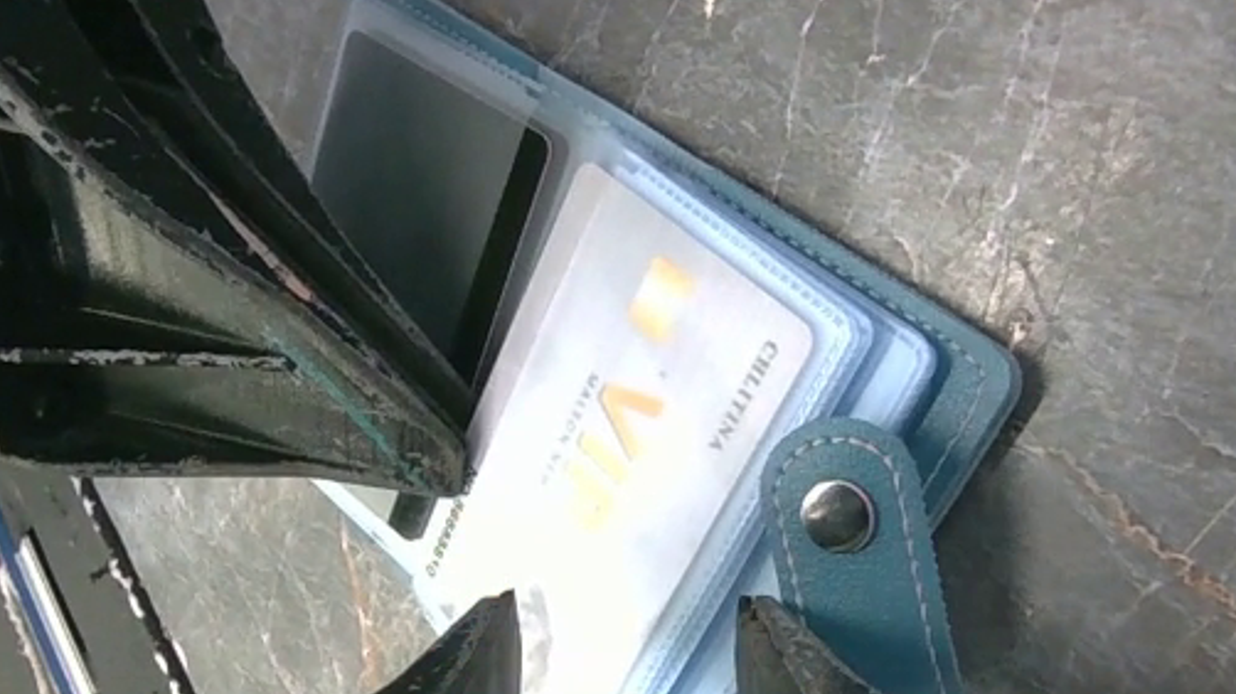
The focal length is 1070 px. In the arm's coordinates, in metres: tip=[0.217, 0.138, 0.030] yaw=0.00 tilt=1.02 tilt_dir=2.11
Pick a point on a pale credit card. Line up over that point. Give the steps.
Pale credit card: at (653, 358)
Spot straight below the gripper: (683, 605)
Gap right in the picture ≈ -0.005 m
Gap up in the picture ≈ 0.036 m
Picture right, in the arm's axes = (cos(yaw), sin(yaw)) = (cos(0.00), sin(0.00)) = (1.000, 0.000)
Picture up, in the arm's axes = (-sin(yaw), cos(yaw)) = (0.000, 1.000)
Move = gap right × picture right + gap up × picture up = -0.005 × (1.000, 0.000) + 0.036 × (0.000, 1.000) = (-0.005, 0.036) m
New position = tip + move = (0.217, 0.138) + (-0.005, 0.036) = (0.212, 0.174) m
Length of the move = √((-0.005)² + 0.036²) = 0.036 m
Lined up already (within 0.02 m)? 0.036 ≥ 0.02, so no
